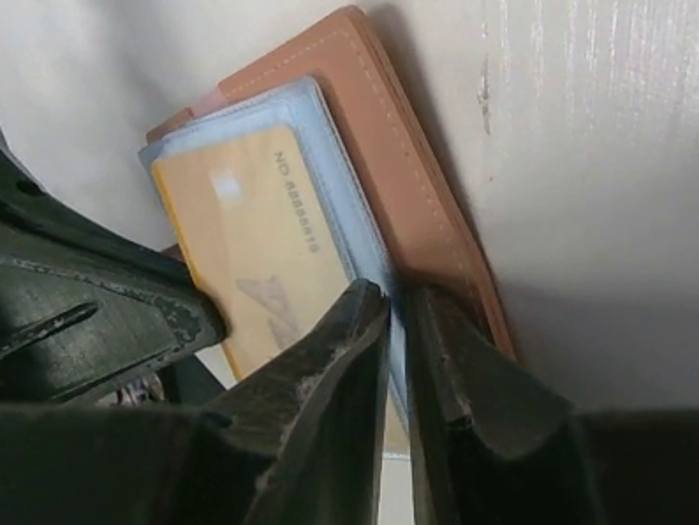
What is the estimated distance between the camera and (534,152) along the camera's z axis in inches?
4.33

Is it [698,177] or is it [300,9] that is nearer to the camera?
[698,177]

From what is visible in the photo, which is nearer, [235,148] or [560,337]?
[560,337]

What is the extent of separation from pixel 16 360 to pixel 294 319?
0.294 feet

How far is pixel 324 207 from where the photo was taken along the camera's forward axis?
15.0cm

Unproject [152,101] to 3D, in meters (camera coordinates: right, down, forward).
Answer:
(-0.071, -0.058, 0.252)

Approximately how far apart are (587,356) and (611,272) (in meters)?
0.020

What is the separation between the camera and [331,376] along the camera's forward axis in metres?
0.091

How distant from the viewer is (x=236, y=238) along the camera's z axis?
7.10 inches

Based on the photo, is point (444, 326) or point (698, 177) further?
point (444, 326)

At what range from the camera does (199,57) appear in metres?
0.203

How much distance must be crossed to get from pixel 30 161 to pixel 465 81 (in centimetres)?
50.0

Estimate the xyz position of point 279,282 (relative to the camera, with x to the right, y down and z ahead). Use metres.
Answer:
(-0.017, 0.005, 0.176)

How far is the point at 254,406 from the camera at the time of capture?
0.265 ft

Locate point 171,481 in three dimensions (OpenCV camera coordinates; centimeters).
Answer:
(-0.8, 1.0, 3.3)

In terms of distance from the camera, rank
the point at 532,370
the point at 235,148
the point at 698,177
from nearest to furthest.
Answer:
the point at 698,177, the point at 532,370, the point at 235,148

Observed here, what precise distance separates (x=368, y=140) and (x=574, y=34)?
0.168 feet

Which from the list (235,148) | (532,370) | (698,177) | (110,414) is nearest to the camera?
(110,414)

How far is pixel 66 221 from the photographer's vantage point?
206 mm

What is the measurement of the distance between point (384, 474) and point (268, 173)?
10.2 cm

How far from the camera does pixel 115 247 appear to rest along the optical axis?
0.202 metres

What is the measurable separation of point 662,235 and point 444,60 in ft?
0.156

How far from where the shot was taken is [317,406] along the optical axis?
0.265 ft
